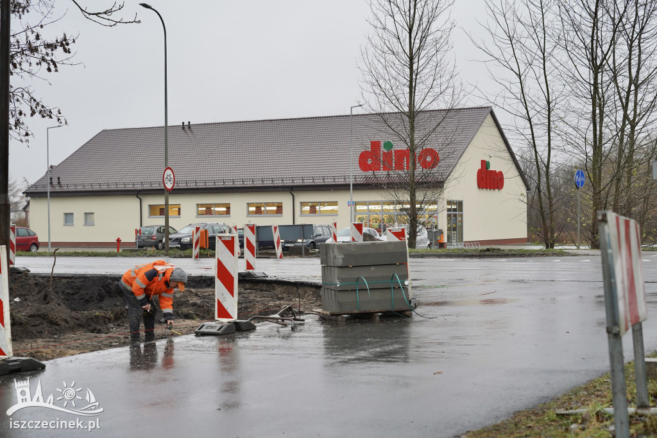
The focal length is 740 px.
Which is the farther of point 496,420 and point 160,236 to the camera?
point 160,236

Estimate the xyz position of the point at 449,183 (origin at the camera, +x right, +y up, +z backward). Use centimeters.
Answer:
(723, 209, -4425)

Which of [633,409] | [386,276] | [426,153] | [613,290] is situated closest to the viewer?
[613,290]

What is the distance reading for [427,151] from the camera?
139 feet

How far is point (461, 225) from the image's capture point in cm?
4666

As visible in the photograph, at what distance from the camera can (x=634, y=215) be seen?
31438mm

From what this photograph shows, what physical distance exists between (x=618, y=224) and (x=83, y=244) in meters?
51.4

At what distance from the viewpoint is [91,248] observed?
50875 millimetres

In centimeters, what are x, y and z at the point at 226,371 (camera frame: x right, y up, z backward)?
(-103, -154, -750)

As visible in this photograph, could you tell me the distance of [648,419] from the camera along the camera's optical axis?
4738 millimetres

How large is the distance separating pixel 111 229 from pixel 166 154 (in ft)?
66.4

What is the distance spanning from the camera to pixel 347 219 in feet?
154

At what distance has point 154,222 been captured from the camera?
5062 centimetres

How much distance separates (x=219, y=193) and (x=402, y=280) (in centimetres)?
3915

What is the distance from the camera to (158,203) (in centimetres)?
5056

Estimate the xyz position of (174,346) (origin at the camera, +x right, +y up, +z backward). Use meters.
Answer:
(-1.91, -1.58, -9.20)

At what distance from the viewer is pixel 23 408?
20.0ft

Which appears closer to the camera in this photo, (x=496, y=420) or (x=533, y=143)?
(x=496, y=420)

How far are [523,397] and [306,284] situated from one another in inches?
417

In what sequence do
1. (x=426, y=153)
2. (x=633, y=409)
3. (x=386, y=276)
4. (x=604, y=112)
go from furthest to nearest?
(x=426, y=153)
(x=604, y=112)
(x=386, y=276)
(x=633, y=409)

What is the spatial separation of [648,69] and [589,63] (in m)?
2.18

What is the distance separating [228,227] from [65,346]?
95.4 ft

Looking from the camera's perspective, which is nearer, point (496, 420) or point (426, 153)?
point (496, 420)
